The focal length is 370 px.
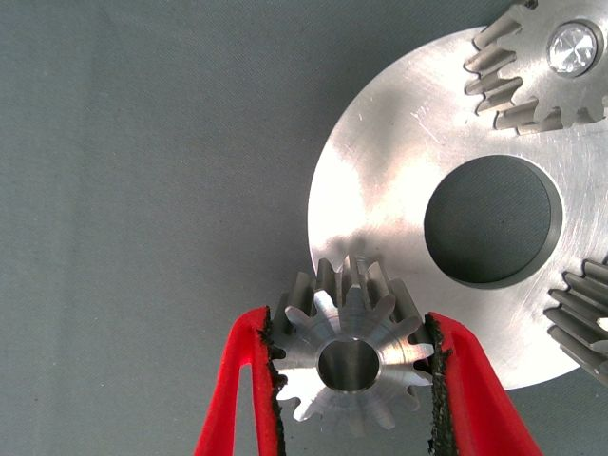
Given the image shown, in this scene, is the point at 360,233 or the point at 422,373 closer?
the point at 422,373

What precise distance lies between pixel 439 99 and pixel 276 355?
99 mm

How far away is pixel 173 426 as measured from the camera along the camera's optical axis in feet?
0.536

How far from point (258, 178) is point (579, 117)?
104 millimetres

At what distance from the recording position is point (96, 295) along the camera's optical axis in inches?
6.03

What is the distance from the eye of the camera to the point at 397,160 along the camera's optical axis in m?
0.130

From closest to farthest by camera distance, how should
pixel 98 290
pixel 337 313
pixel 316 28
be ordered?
pixel 337 313 < pixel 316 28 < pixel 98 290

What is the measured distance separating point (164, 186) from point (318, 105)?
6.7 centimetres

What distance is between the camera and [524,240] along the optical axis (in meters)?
0.139

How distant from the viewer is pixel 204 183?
0.143 metres

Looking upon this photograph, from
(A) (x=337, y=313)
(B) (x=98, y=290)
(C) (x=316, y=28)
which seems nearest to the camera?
(A) (x=337, y=313)

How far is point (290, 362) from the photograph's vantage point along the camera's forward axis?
0.290ft

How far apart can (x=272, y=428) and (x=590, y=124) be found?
0.452ft

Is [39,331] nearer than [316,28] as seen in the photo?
No

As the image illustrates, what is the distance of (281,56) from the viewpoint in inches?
5.25

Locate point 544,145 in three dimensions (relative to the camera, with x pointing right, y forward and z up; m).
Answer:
(0.081, 0.127, 0.030)

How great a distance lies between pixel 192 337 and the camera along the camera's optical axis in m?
0.155

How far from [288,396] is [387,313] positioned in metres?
0.032

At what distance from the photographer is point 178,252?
0.148m

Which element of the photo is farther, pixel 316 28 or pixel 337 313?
pixel 316 28

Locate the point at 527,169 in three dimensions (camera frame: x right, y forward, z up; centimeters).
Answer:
(8.0, 13.5, 2.3)

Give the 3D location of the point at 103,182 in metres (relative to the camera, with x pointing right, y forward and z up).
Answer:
(-0.082, 0.144, 0.019)

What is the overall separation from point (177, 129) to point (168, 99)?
0.45 inches
